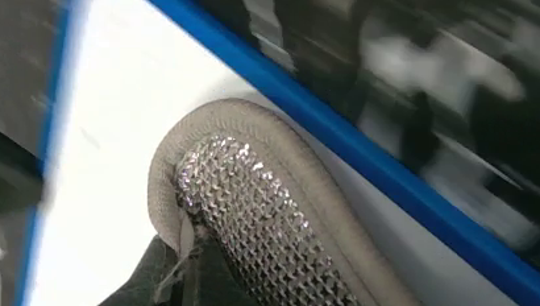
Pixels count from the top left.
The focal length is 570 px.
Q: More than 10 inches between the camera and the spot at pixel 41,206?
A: No.
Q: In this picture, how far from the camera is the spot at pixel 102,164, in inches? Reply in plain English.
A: Seen from the camera, the spot at pixel 102,164 lies at a depth of 7.0 inches.
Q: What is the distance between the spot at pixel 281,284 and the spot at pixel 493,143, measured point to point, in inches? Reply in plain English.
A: A string stretched from the spot at pixel 281,284 to the spot at pixel 493,143 would measure 1.9 inches.
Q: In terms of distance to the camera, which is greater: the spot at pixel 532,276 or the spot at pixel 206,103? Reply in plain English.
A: Between the spot at pixel 532,276 and the spot at pixel 206,103, the greater distance from the camera belongs to the spot at pixel 206,103.
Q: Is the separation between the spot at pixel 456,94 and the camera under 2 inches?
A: No.
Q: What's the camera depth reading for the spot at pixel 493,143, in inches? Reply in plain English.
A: The spot at pixel 493,143 lies at roughly 4.1 inches from the camera.
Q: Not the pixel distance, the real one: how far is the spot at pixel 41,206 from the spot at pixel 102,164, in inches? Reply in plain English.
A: Taking depth into account, the spot at pixel 41,206 and the spot at pixel 102,164 are 1.9 inches apart.
